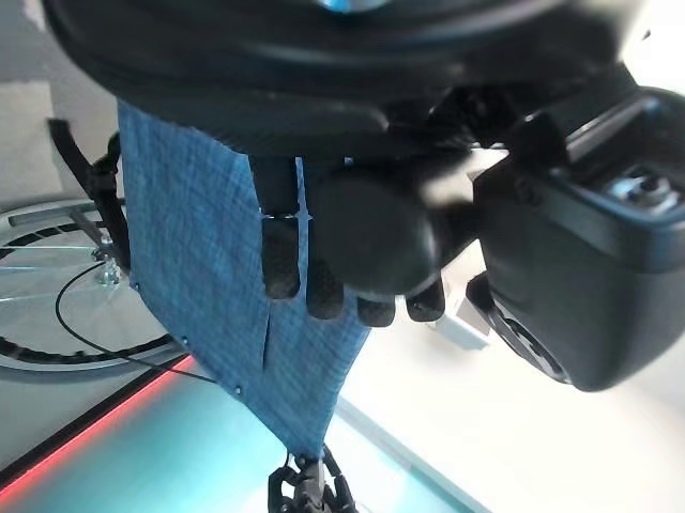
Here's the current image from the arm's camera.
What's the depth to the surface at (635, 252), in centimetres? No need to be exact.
5 cm.
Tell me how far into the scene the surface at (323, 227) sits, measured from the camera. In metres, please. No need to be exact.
0.09 m.
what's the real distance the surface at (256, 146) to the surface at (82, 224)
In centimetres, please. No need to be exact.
84 cm.
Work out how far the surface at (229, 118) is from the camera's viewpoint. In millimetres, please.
61 mm.
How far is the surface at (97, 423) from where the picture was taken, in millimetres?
1056 mm.
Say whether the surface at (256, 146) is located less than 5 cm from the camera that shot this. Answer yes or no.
No.
